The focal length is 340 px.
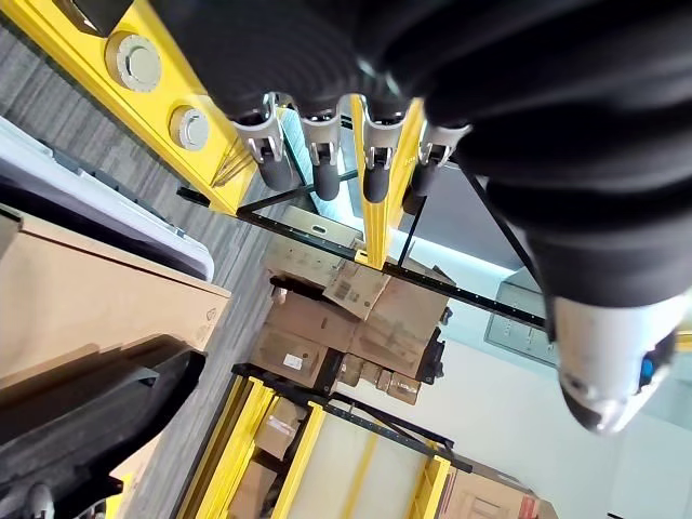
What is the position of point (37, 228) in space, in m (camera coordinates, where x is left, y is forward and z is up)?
(0.234, 0.249, 0.040)

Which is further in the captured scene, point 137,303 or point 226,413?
point 226,413

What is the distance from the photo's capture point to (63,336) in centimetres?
29.6

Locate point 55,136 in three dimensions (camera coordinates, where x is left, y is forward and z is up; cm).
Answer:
(61.2, 69.0, 30.0)

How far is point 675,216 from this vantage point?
0.173 feet

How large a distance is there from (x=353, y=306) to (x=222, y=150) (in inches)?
37.45

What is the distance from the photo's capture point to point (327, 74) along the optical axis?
73 mm

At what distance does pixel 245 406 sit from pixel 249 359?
0.27 metres

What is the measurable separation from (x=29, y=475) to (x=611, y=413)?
0.40 meters

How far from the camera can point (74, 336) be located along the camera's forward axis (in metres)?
0.31

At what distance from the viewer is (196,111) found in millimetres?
718

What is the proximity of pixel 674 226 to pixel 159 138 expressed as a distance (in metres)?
0.81

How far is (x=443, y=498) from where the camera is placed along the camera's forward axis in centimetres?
188.7

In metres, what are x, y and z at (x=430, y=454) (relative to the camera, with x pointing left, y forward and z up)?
(-0.433, 1.902, -0.968)

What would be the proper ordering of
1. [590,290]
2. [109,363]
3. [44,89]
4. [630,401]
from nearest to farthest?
[590,290]
[630,401]
[109,363]
[44,89]

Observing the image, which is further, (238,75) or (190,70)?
(190,70)

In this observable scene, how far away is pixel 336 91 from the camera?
8.0cm

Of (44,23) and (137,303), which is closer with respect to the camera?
(137,303)

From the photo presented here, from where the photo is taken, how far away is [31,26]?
0.43 metres

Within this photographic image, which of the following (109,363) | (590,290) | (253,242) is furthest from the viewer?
(253,242)

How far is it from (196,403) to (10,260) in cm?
164.4

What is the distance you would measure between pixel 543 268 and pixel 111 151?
1.02 meters

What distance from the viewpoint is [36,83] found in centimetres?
62.3
